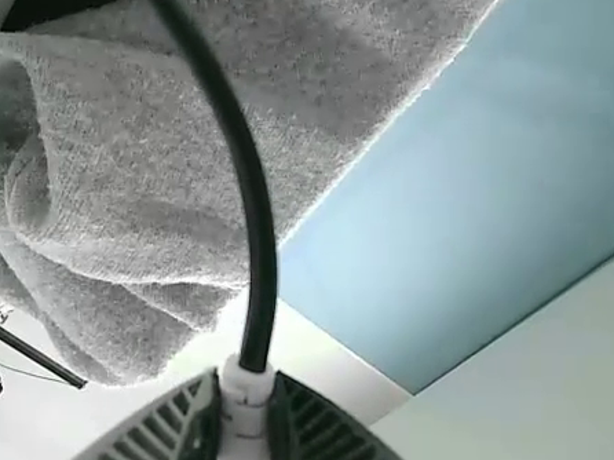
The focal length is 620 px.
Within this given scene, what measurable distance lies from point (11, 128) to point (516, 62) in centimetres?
73.1

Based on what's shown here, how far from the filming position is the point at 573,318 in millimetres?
987

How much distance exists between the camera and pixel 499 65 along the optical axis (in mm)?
839

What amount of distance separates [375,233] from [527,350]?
303 mm

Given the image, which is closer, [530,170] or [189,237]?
[189,237]

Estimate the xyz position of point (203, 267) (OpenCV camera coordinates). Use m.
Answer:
(-0.049, 0.018, 0.293)

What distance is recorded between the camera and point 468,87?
85.1cm

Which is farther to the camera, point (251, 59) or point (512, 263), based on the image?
point (512, 263)

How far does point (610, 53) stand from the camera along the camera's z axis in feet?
2.747

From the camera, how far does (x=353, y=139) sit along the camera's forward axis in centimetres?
29.0

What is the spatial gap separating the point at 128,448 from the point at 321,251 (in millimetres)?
870

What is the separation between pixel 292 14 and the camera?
25.1 centimetres

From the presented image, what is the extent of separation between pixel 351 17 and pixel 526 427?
0.825 meters

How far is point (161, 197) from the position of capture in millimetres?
258

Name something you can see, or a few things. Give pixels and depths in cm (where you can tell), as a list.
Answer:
- grey knitted cloth (135, 163): 24.2 cm
- black cable (226, 108)

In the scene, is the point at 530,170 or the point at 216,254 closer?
the point at 216,254

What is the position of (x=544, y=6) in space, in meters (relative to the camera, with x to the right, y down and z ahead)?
(0.287, -0.272, 0.802)

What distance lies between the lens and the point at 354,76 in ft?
0.891
